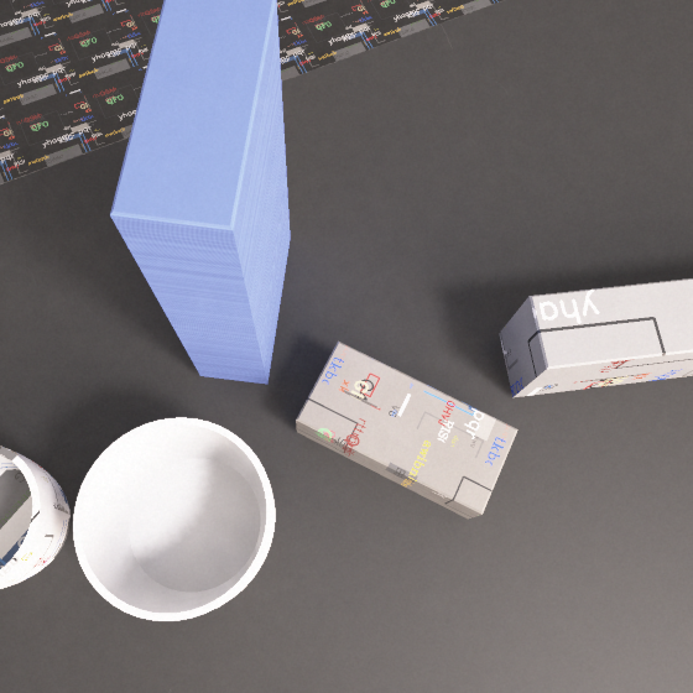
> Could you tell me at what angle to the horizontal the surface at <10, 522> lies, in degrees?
0
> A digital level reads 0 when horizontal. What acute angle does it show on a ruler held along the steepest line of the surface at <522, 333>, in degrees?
90
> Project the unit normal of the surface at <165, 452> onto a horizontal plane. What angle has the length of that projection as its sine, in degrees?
79
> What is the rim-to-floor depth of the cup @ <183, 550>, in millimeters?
44
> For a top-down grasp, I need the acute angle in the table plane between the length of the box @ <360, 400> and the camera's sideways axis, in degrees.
27
